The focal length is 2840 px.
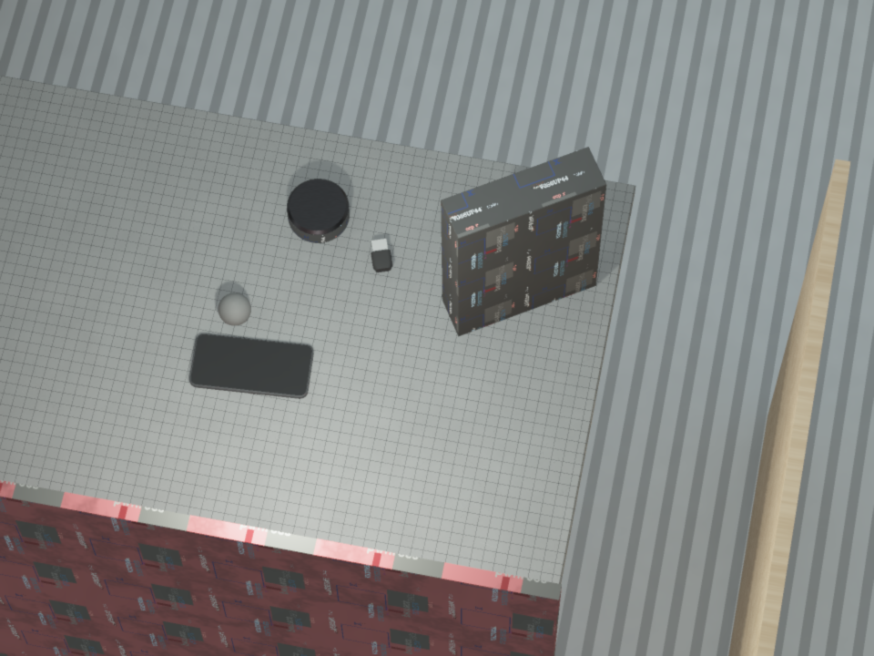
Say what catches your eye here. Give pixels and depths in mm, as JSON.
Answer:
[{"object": "ball", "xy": [234, 309], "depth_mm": 3785}, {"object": "phone", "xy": [251, 365], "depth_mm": 3790}]

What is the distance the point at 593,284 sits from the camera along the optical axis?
3.83m

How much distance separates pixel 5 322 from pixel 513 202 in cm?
74.8

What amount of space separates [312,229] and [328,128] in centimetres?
97.0

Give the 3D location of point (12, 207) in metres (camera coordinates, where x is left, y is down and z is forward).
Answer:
(0.583, -0.166, 3.896)

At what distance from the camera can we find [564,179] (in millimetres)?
3563

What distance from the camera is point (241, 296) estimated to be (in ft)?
12.46

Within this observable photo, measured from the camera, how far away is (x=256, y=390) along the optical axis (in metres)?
3.77

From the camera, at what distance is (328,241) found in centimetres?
387.1

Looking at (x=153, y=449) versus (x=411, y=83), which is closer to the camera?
(x=153, y=449)

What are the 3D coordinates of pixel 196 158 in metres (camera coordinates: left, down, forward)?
(0.333, -0.234, 3.924)

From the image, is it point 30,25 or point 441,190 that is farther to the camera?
point 30,25

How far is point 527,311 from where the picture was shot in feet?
12.55

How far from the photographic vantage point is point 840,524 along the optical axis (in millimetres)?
4499

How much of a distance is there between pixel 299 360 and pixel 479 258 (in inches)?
12.87

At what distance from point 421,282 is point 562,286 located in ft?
0.64

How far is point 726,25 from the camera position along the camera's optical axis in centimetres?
486.4
